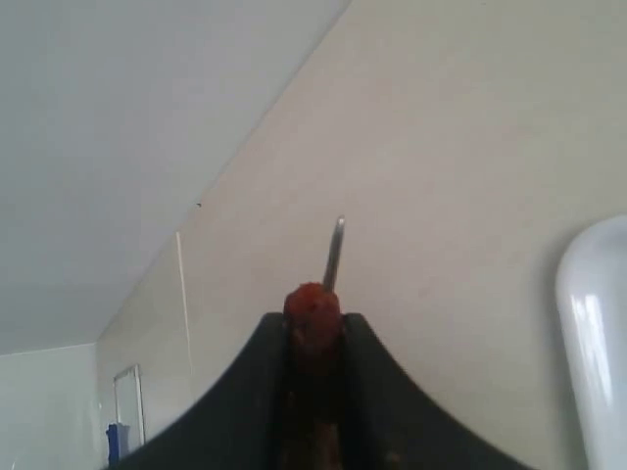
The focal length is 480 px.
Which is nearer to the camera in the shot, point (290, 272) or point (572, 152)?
point (572, 152)

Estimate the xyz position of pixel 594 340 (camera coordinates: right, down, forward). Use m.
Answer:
(0.111, 0.049, 0.192)

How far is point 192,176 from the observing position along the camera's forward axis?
0.593m

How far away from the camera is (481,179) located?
248 mm

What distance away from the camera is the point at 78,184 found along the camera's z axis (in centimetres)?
56.2

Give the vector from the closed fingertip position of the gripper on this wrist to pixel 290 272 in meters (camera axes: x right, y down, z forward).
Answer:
(-0.019, 0.020, 0.315)

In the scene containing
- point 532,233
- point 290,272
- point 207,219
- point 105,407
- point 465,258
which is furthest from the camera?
point 105,407

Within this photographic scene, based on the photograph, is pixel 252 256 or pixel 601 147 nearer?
pixel 601 147

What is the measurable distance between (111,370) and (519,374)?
4.319ft

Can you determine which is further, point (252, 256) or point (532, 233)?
point (252, 256)

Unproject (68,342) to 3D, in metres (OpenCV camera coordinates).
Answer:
(-0.716, 0.372, 1.431)

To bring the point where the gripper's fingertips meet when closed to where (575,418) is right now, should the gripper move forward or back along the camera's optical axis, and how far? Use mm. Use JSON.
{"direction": "forward", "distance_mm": 86}

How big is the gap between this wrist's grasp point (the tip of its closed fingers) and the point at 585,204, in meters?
0.145

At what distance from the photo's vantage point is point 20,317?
1162 millimetres

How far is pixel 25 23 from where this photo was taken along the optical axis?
0.320 metres

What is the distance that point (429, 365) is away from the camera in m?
0.282

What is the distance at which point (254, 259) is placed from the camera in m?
0.507

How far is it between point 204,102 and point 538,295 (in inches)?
13.14

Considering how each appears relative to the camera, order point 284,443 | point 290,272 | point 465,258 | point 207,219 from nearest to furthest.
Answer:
1. point 284,443
2. point 465,258
3. point 290,272
4. point 207,219

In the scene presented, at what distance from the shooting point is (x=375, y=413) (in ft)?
0.247

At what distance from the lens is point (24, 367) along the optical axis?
4.328 ft

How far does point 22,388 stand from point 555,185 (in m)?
1.480

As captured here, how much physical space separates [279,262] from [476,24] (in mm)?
274

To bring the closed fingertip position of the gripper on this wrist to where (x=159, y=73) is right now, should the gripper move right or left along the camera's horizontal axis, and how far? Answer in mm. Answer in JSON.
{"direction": "left", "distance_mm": 124}

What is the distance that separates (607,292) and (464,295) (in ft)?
0.254

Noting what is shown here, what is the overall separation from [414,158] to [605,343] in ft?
0.463

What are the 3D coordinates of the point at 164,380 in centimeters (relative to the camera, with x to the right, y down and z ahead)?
(-25.5, 28.4, 83.9)
